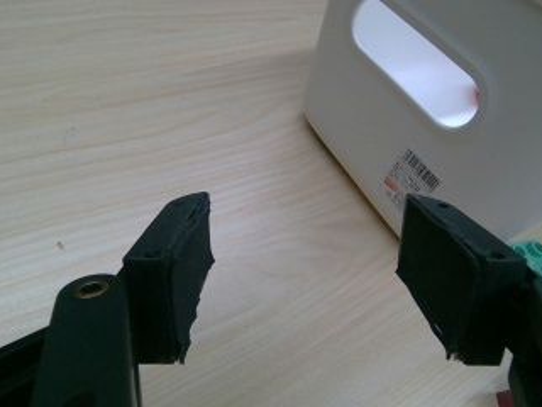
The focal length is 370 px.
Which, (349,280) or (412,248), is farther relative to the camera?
(349,280)

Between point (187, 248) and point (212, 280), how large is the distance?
12.3 cm

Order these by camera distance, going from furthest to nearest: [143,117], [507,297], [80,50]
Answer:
[80,50]
[143,117]
[507,297]

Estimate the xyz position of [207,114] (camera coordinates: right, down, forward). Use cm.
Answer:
(-4.7, -6.6, 27.2)

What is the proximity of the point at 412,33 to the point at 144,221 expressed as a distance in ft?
0.846

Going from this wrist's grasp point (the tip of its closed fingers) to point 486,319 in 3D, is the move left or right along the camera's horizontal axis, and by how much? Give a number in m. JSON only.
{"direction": "right", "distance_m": 0.031}

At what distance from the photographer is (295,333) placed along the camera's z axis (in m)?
0.189

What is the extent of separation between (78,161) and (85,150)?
0.034 feet

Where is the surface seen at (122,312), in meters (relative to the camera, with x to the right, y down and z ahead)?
(-0.025, 0.018, 0.061)

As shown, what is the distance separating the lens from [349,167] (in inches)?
9.53

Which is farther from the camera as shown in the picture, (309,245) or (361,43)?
(309,245)

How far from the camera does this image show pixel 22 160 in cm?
22.1

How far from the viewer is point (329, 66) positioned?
227 mm

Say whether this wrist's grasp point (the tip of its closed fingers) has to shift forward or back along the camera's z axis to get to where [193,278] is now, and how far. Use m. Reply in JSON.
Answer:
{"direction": "back", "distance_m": 0.028}

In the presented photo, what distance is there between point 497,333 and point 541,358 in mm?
11

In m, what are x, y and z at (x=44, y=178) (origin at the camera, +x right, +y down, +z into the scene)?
(-0.133, -0.014, 0.217)

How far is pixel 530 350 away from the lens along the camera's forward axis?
63mm

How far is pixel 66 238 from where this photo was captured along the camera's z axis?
0.198m

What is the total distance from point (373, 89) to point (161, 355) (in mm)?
174

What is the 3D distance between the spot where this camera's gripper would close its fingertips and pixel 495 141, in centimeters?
9.7

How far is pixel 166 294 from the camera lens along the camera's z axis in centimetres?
7.1

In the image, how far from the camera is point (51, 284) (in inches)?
7.19

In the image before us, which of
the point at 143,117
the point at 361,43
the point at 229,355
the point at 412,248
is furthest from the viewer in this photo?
the point at 143,117

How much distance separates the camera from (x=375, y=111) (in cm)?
20.3

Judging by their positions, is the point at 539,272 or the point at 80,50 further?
the point at 80,50

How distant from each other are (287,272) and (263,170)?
75mm

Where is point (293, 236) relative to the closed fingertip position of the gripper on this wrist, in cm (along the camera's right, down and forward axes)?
(0.3, 1.3, 11.0)
